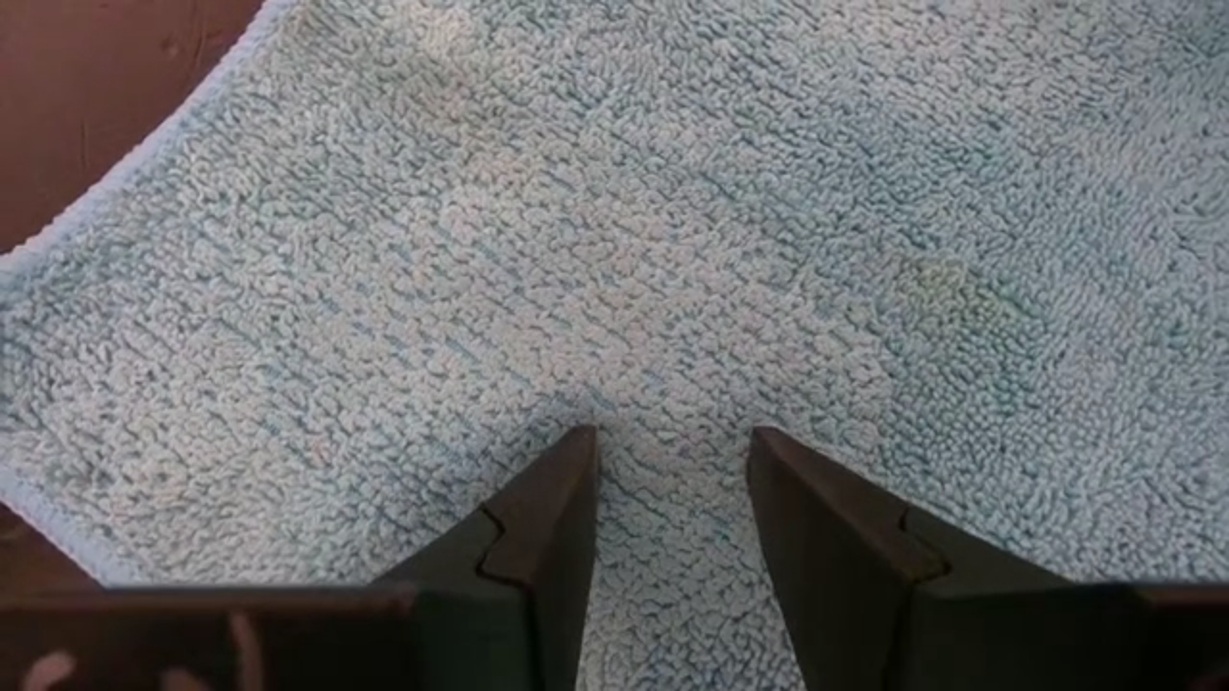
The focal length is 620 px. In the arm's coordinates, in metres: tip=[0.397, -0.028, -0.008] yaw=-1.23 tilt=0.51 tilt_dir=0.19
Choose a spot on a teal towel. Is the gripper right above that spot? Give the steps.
Teal towel: at (671, 488)
Going straight down, the gripper lands at: (676, 460)
Offset right in the picture ≈ -0.002 m
Offset up in the picture ≈ -0.005 m
Picture right, in the arm's axes = (cos(yaw), sin(yaw)) = (cos(-1.23), sin(-1.23)) = (0.334, -0.942)
Picture up, in the arm's axes = (-sin(yaw), cos(yaw)) = (0.942, 0.334)
Move = offset right * picture right + offset up * picture up = -0.002 * (0.334, -0.942) + (-0.005) * (0.942, 0.334) = (-0.005, 0.000) m
New position = tip + move = (0.397, -0.028) + (-0.005, 0.000) = (0.392, -0.028) m
Length of the move = sqrt((-0.005)^2 + 0.000^2) = 0.005 m
Lined up (within 0.02 m)? 0.005 < 0.02, so yes
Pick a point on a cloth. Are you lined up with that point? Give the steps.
Cloth: at (671, 557)
Going straight down, the gripper lands at: (676, 460)
Offset right in the picture ≈ -0.002 m
Offset up in the picture ≈ -0.017 m
Picture right, in the arm's axes = (cos(yaw), sin(yaw)) = (cos(-1.23), sin(-1.23)) = (0.334, -0.942)
Picture up, in the arm's axes = (-sin(yaw), cos(yaw)) = (0.942, 0.334)
Move = offset right * picture right + offset up * picture up = -0.002 * (0.334, -0.942) + (-0.017) * (0.942, 0.334) = (-0.017, -0.004) m
New position = tip + move = (0.397, -0.028) + (-0.017, -0.004) = (0.380, -0.032) m
Length of the move = sqrt((-0.017)^2 + (-0.004)^2) = 0.017 m
Lined up (within 0.02 m)? 0.017 < 0.02, so yes
